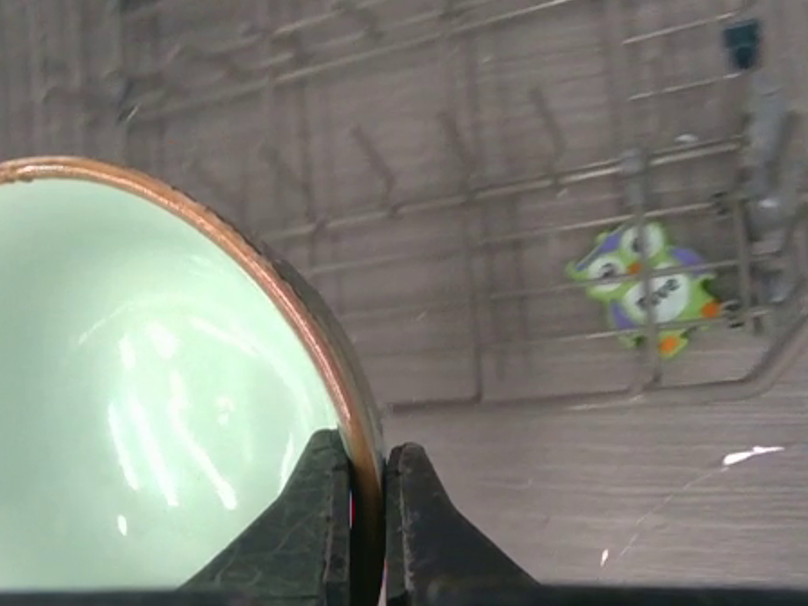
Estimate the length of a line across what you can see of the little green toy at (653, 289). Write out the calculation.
Real span ≈ 5.8 cm
Edge pixels: (606, 234), (680, 322)
Span in pixels = √((680 - 606)² + (322 - 234)²) = 115 px
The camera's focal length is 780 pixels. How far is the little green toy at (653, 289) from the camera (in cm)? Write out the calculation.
Distance = focal length × real span / span in pixels = 780 × 5.8 / 115 = 39.3 cm
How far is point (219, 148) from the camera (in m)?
0.51
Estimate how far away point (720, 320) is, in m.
0.38
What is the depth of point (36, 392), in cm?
17.8
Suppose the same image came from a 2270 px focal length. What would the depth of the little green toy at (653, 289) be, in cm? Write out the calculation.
Distance = focal length × real span / span in pixels = 2270 × 5.8 / 115 = 114.5 cm
